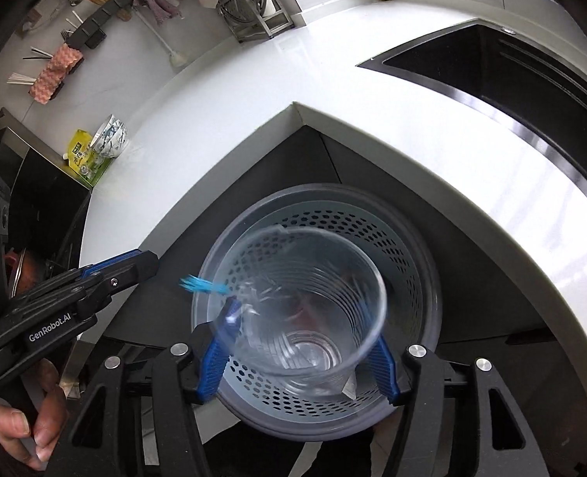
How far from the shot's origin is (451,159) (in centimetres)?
13.4

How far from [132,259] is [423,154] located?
21.0cm

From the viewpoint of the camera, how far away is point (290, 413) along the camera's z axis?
0.660 ft

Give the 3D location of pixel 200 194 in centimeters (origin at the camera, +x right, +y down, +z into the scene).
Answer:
(-10.5, -5.0, 25.3)

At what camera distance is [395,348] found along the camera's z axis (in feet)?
0.259

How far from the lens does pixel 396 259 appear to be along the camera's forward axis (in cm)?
25.2

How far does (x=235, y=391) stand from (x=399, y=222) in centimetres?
23.7

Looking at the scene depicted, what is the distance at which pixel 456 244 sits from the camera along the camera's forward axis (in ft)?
0.595

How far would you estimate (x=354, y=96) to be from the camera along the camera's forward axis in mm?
201

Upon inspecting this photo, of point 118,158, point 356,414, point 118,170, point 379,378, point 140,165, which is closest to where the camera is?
point 379,378

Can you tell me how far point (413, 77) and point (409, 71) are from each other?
1.7 centimetres

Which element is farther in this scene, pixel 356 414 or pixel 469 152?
pixel 356 414

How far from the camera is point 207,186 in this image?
0.825 feet

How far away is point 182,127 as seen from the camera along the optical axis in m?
0.349

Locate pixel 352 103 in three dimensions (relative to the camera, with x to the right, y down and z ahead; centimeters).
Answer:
(5.5, -12.9, 19.8)

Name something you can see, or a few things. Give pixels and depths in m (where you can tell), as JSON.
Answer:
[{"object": "cup", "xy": [301, 305]}, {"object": "bin", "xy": [418, 255], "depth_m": 0.186}]

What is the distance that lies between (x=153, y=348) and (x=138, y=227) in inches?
11.78

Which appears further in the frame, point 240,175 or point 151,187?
point 151,187
